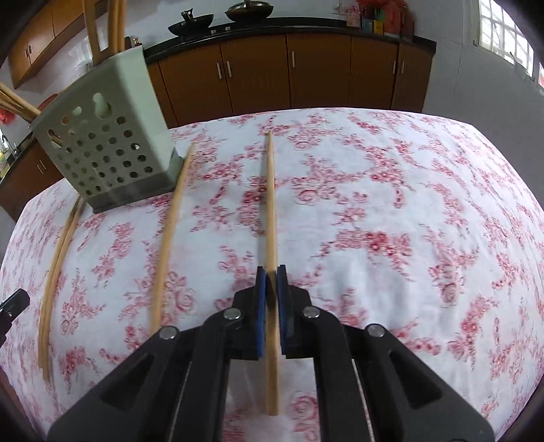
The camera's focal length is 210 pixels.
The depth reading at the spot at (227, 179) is 19.3 cm.
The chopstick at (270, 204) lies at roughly 16.6 cm from the camera.
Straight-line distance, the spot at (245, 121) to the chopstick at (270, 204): 16.4 cm.
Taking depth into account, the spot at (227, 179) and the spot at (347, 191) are 11.0 cm apart.
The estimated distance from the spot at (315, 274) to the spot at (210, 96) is 130.6 cm.
